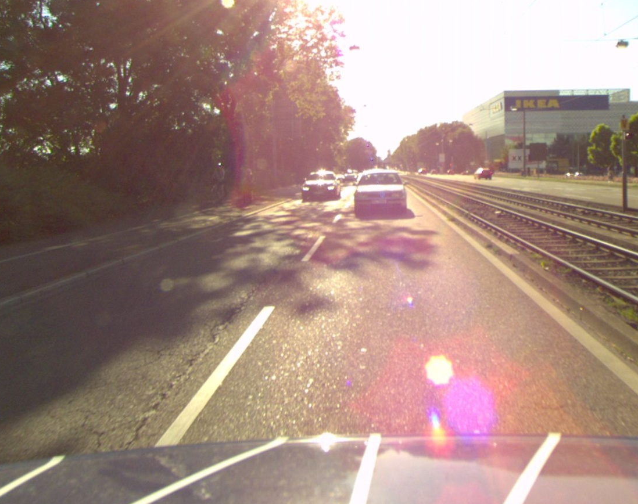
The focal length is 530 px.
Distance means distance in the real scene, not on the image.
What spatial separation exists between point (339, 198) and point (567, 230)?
51.6 feet

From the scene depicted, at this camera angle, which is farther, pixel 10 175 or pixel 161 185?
pixel 161 185

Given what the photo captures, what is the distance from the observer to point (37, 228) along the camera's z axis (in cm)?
1362

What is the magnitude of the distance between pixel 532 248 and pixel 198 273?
6964 mm

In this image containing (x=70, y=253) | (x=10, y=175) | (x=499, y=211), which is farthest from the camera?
(x=499, y=211)

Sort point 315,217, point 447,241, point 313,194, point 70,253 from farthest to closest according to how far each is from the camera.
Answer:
point 313,194 > point 315,217 > point 70,253 > point 447,241

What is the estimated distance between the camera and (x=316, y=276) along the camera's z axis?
828 centimetres

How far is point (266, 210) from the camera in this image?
21.5 metres

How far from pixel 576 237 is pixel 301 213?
10.0m

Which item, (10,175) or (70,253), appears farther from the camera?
(10,175)

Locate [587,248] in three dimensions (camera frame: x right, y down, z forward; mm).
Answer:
(5748, -71, 10817)

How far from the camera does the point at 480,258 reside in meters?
8.90

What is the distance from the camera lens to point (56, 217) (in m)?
14.4

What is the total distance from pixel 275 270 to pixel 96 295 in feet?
8.53

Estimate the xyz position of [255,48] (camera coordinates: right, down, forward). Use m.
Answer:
(-2.43, -8.05, 20.30)

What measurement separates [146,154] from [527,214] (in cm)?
1407

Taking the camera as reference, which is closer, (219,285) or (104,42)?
(219,285)

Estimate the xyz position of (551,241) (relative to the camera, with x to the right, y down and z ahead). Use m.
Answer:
(5.63, -0.24, 12.25)

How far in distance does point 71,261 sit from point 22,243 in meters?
3.73

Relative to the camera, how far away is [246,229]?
50.5 feet

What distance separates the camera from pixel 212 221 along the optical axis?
1755cm

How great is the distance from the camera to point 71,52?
55.6ft

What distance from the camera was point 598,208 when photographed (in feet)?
63.4
